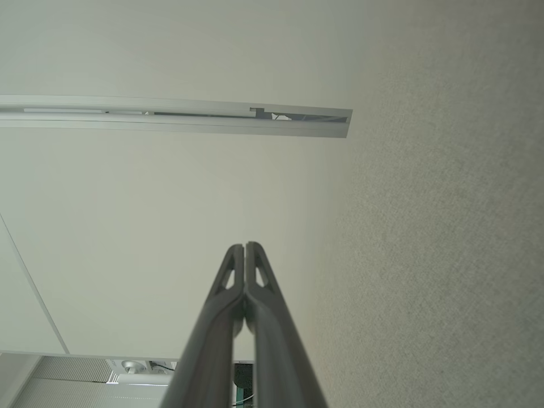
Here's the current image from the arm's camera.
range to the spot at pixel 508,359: 147 millimeters.
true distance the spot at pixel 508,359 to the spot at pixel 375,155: 208 millimeters.
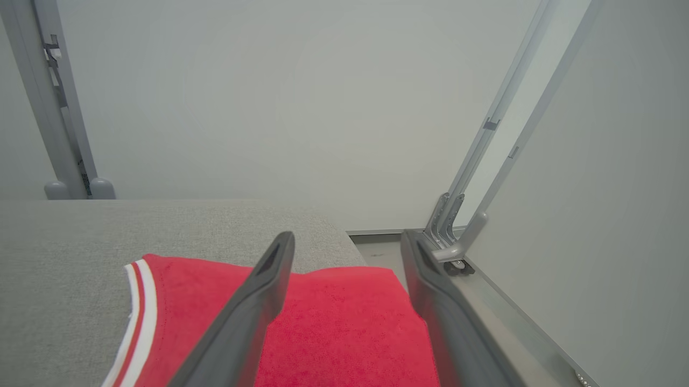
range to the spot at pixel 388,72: 627 millimeters.
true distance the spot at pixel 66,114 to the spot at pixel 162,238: 409 millimeters.
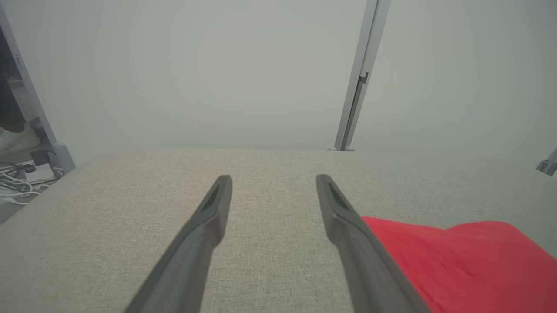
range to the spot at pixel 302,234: 257 millimeters.
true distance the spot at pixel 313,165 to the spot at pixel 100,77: 693 millimeters.
